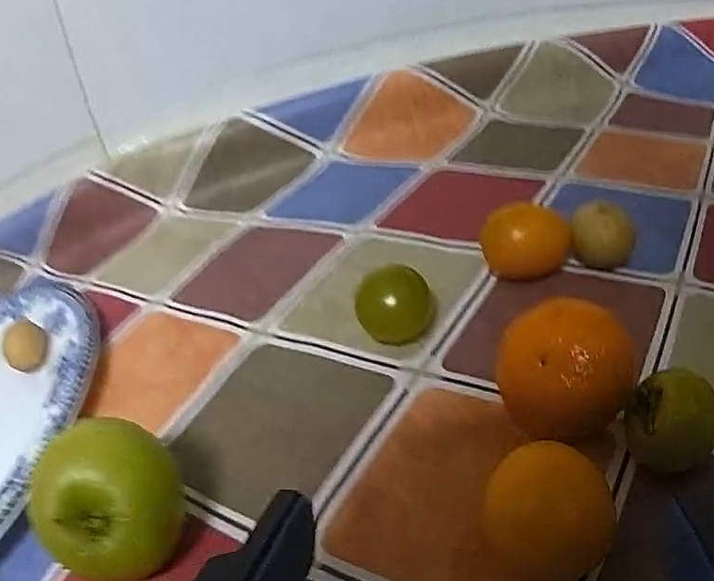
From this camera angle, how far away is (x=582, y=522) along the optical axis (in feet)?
0.374

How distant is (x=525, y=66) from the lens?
362 millimetres

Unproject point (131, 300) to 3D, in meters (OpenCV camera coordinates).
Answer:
(-0.119, 0.003, 0.288)

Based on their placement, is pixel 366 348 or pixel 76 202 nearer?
pixel 366 348

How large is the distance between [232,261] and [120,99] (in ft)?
0.532

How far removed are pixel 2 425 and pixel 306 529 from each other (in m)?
0.205

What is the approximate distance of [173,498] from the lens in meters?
0.151

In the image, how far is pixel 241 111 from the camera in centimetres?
35.5

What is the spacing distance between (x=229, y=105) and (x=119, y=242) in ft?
0.366

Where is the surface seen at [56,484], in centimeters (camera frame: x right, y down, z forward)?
(-8.5, 4.9, 13.8)

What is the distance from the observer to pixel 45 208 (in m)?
0.344

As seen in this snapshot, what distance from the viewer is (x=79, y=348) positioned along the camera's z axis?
246 millimetres

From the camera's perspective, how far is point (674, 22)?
0.376 m

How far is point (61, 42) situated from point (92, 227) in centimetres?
12.6

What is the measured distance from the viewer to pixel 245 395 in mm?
209

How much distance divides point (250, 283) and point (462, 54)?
0.218 meters

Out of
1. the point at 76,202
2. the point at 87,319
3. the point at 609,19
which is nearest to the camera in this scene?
the point at 87,319

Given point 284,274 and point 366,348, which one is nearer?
point 366,348

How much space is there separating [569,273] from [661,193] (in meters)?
0.085

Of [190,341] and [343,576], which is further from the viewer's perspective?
[190,341]

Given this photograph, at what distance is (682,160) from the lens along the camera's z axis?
0.279m

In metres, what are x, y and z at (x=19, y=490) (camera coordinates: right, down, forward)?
(-0.132, 0.069, 0.183)

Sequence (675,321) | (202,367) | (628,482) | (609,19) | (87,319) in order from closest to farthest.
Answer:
(628,482) → (675,321) → (202,367) → (87,319) → (609,19)
